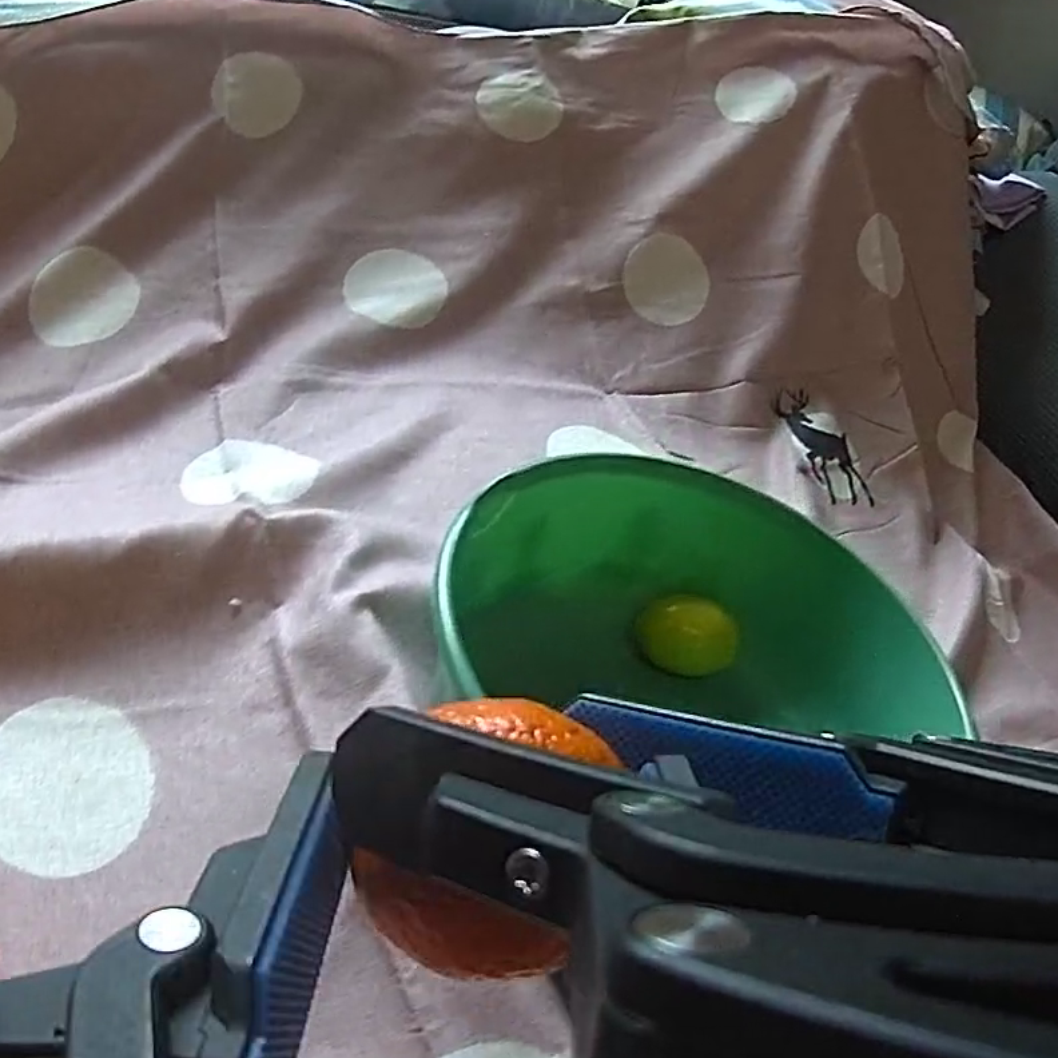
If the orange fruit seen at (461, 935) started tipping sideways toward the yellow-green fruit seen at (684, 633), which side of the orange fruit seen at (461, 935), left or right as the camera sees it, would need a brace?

Right.

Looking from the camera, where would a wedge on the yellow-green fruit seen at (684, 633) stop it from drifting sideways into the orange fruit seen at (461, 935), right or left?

Left.

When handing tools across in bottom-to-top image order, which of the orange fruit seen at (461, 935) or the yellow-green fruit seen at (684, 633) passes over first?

The orange fruit.

